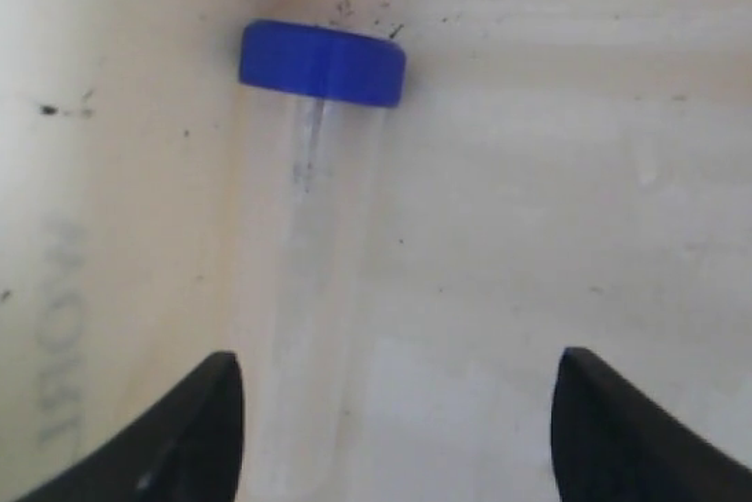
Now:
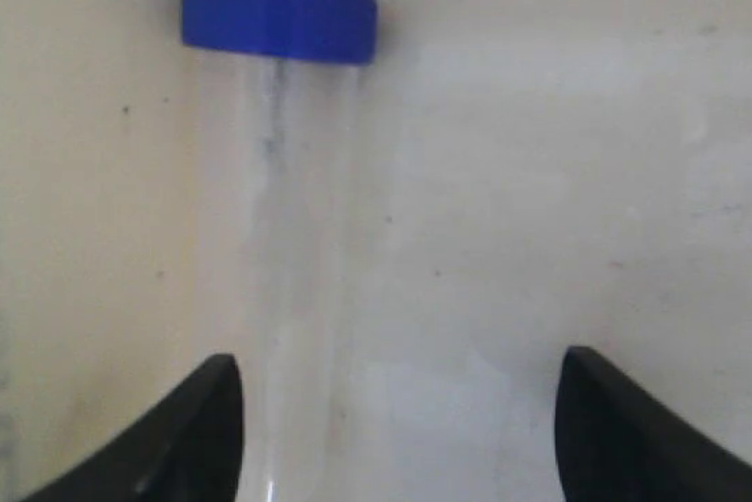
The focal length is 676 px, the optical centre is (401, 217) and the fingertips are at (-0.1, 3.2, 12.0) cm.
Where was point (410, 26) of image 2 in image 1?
[429, 77]
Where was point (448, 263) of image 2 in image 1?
[448, 280]
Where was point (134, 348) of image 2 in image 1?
[177, 339]
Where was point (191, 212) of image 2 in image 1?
[231, 225]
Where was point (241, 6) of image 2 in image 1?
[292, 55]
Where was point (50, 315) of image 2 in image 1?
[120, 302]
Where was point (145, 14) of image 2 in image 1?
[212, 54]
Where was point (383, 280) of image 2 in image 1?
[391, 292]
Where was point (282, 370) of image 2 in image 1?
[299, 368]
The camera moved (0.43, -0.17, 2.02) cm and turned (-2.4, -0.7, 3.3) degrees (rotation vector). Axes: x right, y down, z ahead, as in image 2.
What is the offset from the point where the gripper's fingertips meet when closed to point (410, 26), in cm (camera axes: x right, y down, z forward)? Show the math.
Same point in image 1: (429, 77)
Lens distortion: small
With the camera's turn undone = (429, 77) rotated by (2.4, 0.7, -3.3) degrees = (429, 45)
Disparity in x = 429 - 410 = 19 px
Pixels from centre = 429 - 401 = 28 px
Depth = (focal length * move right - pixels from centre * move ahead) / disparity = (676 * 0.43 - 28 * 2.02) / 19 = (290.68 - 56.56) / 19 = 234.12 / 19 = 12.3 cm
Right of the camera = (x - centre x) * depth / focal length = (410 - 401) * 12.3 / 676 = 0.2 cm
Down from the camera = (y - centre y) * depth / focal length = (26 - 217) * 12.3 / 676 = -3.5 cm
From the fingertips = (right, down, depth) - fingertips = (0.2, -3.5, 12.3) - (-0.1, 3.2, 12.0) = (0.3, -6.7, 0.3) cm
Is that point where the fingertips would close? no
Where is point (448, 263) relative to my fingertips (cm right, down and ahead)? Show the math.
Same point in image 1: (448, 280)
Lens distortion: small
With the camera's turn undone = (448, 280) rotated by (2.4, 0.7, -3.3) degrees = (459, 249)
Disparity in y = 249 - 263 = -14 px
Pixels from centre = 249 - 217 = 32 px
Depth = (focal length * move down - pixels from centre * move ahead) / disparity = (676 * (-0.17) - 32 * 2.02) / (-14) = (-114.92 - 64.64) / (-14) = -179.56 / (-14) = 12.8 cm
Right of the camera = (x - centre x) * depth / focal length = (448 - 401) * 12.8 / 676 = 0.9 cm
Down from the camera = (y - centre y) * depth / focal length = (263 - 217) * 12.8 / 676 = 0.9 cm
From the fingertips = (right, down, depth) - fingertips = (0.9, 0.9, 12.8) - (-0.1, 3.2, 12.0) = (1.0, -2.3, 0.8) cm
Is that point where the fingertips would close? no
